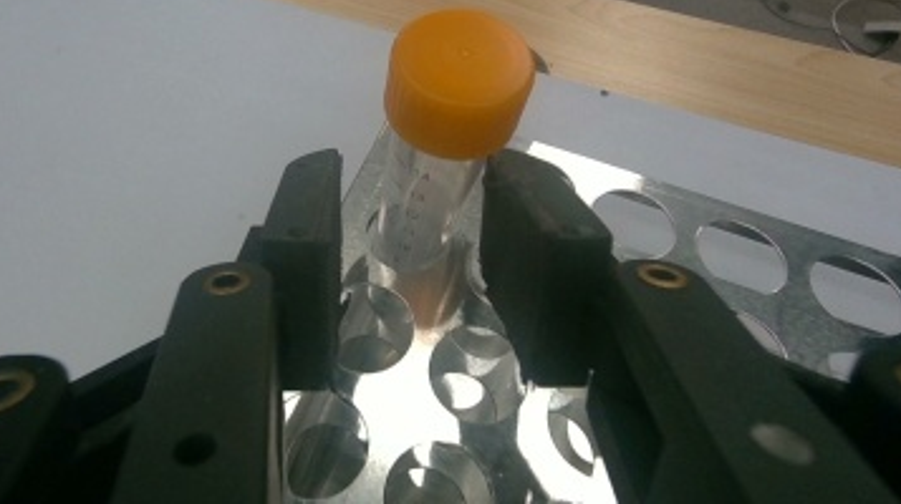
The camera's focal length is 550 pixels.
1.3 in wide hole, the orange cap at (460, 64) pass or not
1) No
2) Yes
2) Yes

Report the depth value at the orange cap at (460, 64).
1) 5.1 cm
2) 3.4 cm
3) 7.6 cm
3) 7.6 cm

